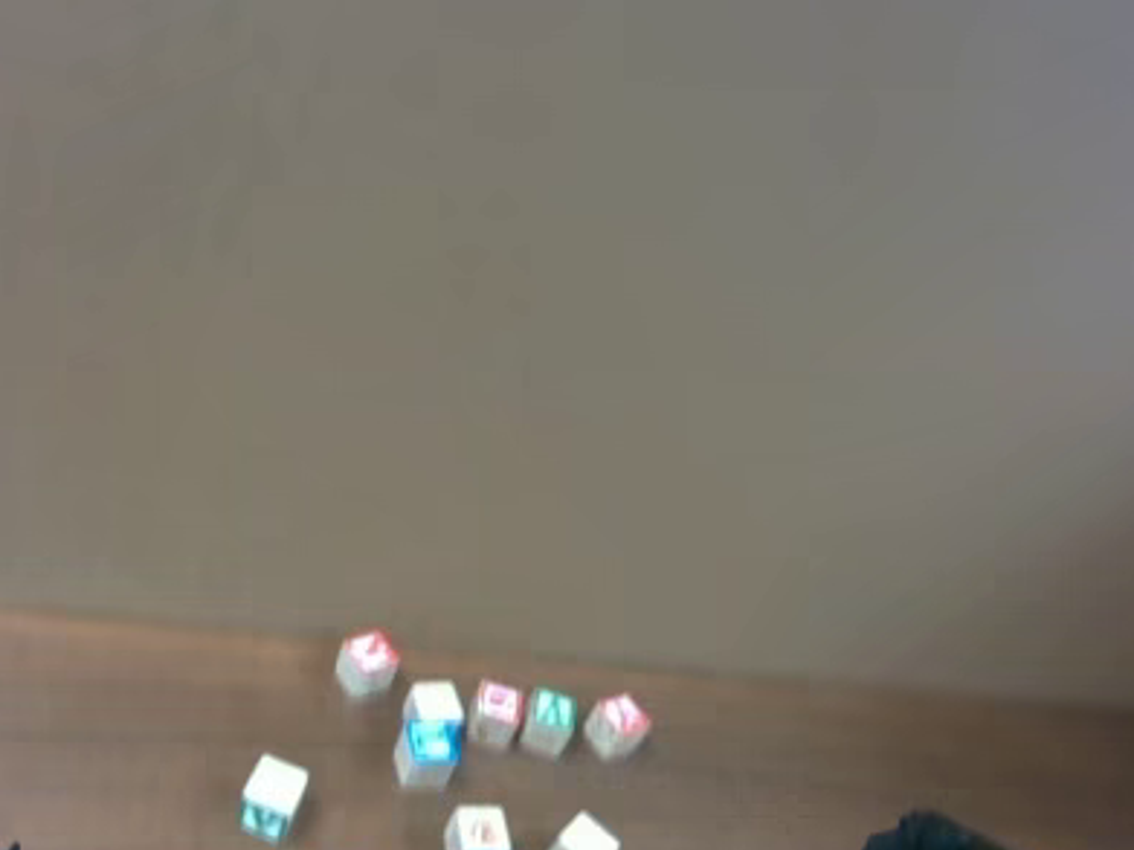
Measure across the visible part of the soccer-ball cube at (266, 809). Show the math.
Physical size ≈ 4.5 cm
Edges: (256, 836), (286, 761)
Size in pixels = sqrt((286 - 256)^2 + (836 - 761)^2) = 81 px
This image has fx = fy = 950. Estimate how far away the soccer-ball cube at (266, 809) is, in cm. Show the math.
Distance from the camera = focal length * physical size / size in pixels = 950 * 4.5 / 81 = 52.8 cm
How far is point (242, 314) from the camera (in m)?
0.503
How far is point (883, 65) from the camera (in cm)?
46.0
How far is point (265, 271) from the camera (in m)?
0.488
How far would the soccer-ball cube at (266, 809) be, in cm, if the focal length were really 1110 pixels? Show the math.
Distance from the camera = focal length * physical size / size in pixels = 1110 * 4.5 / 81 = 61.7 cm
